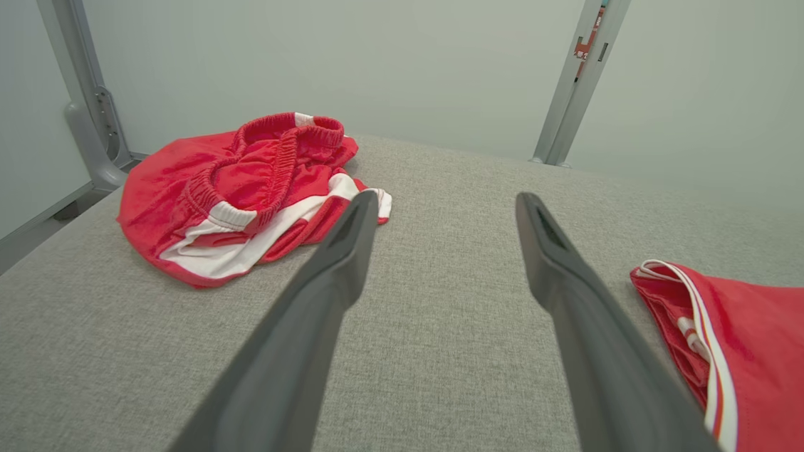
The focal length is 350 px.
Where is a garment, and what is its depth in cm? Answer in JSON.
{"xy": [241, 194], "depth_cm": 24.5}
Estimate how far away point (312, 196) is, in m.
0.263
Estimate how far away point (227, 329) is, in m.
0.202
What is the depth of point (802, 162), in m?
0.737
